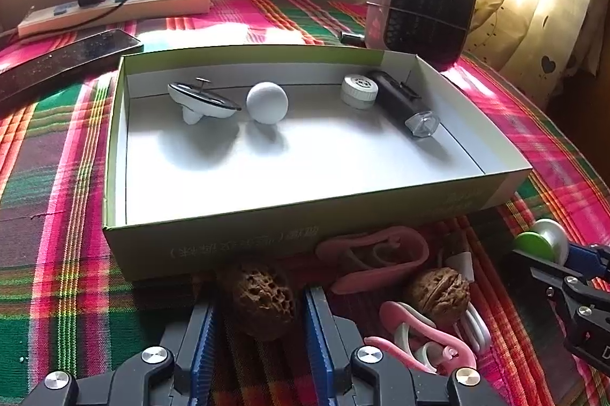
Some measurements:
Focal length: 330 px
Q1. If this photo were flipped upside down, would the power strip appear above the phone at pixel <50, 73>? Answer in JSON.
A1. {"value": "no"}

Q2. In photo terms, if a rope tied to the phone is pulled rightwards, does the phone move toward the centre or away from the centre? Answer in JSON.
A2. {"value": "toward the centre"}

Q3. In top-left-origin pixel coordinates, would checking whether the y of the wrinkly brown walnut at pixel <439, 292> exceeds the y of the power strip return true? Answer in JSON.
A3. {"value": "yes"}

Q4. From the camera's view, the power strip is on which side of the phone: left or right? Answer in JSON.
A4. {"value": "right"}

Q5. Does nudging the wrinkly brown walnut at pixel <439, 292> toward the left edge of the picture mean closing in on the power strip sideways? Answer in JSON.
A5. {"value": "yes"}

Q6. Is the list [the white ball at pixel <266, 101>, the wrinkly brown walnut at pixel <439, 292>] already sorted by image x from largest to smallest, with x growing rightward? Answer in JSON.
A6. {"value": "no"}

